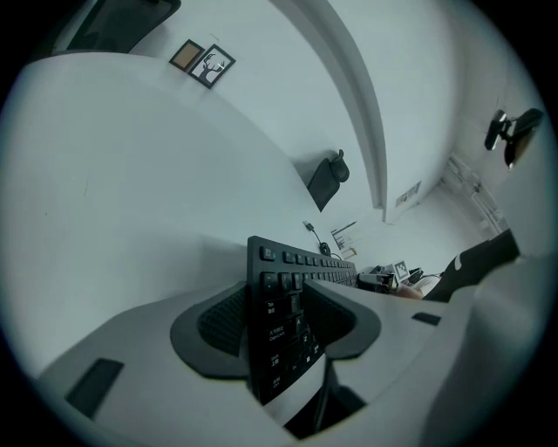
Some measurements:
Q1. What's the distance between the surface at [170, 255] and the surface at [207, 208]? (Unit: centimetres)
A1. Straight line: 6.1 centimetres.

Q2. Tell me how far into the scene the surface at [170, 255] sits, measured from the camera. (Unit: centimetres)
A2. Roughly 7.4 centimetres.

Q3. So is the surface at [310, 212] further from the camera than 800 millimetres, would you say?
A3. nope

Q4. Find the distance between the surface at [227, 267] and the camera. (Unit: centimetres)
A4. That's 10.4 centimetres.

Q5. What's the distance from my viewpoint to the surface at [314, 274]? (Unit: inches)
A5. Roughly 5.3 inches from the viewpoint.

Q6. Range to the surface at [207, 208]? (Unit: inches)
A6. It's 4.8 inches away.

